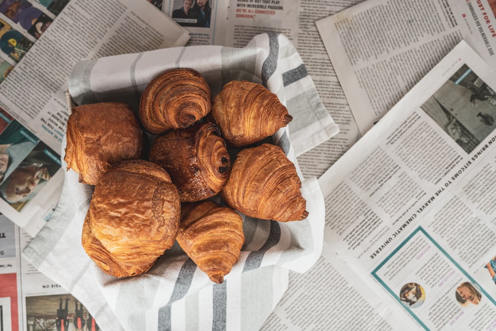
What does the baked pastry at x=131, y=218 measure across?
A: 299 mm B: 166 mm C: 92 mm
C: 92 mm
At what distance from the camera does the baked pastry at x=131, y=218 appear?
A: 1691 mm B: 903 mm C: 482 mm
C: 482 mm
